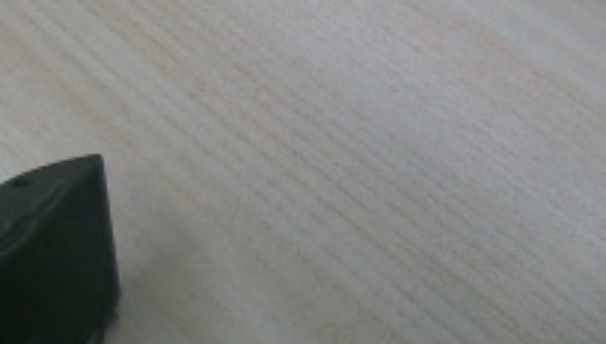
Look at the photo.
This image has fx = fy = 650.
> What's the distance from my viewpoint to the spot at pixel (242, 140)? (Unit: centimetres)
Depth: 11.0 centimetres.
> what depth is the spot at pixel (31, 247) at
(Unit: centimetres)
Close to 6.9 centimetres.
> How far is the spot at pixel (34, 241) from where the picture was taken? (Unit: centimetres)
Close to 6.9 centimetres.
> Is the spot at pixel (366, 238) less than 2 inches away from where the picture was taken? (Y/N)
N.
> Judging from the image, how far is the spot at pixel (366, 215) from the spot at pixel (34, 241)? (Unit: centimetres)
About 5.0 centimetres, straight-line.
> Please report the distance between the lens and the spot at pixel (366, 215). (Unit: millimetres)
It's 102 millimetres away.
